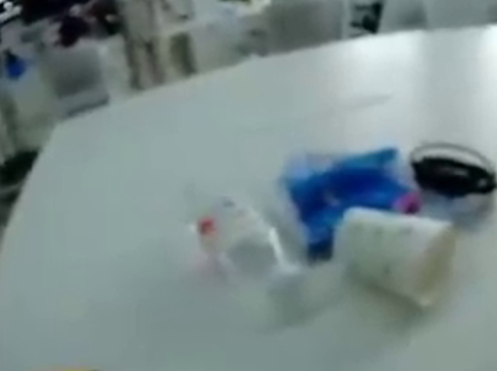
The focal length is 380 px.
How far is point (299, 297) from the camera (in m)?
0.308
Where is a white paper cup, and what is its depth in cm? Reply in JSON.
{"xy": [398, 253], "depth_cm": 26.3}
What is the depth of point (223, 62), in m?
3.005
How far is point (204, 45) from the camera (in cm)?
286.8
